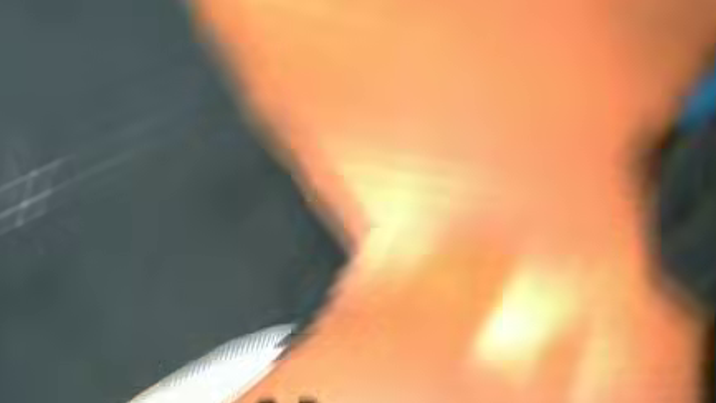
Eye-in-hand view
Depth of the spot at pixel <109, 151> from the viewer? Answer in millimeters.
Somewhere near 231 mm.
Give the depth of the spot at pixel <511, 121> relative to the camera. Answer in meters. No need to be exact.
The spot at pixel <511, 121> sits about 0.36 m away.
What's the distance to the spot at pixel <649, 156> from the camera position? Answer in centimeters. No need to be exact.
Maybe 43 cm.
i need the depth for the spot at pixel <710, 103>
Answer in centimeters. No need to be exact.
Maybe 46 cm.
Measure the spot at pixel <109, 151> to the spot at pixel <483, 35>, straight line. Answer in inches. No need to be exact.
About 9 in, straight-line.
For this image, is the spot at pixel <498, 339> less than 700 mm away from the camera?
Yes
